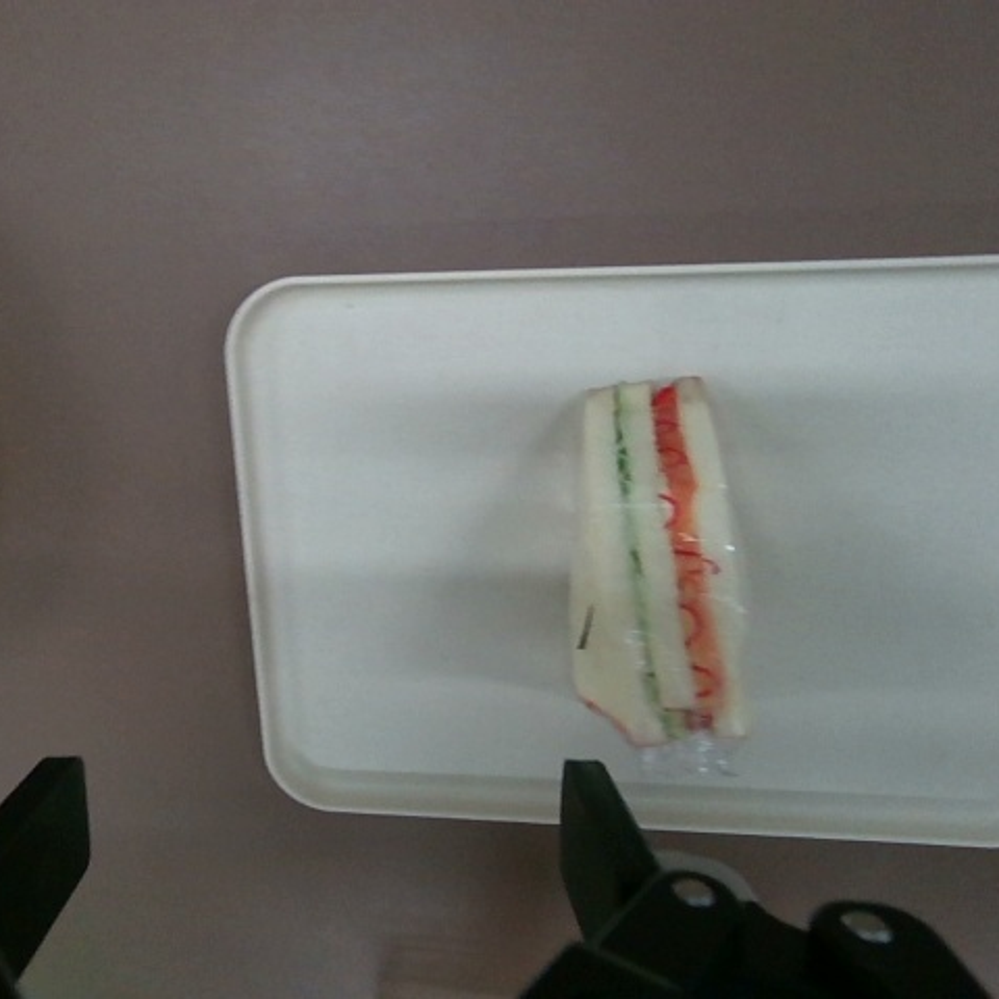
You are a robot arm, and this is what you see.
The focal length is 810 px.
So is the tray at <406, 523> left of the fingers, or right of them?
Right.
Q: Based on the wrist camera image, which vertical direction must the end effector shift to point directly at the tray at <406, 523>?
Up.
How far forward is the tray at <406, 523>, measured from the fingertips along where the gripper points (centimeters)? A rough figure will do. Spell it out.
Twenty-one centimetres.
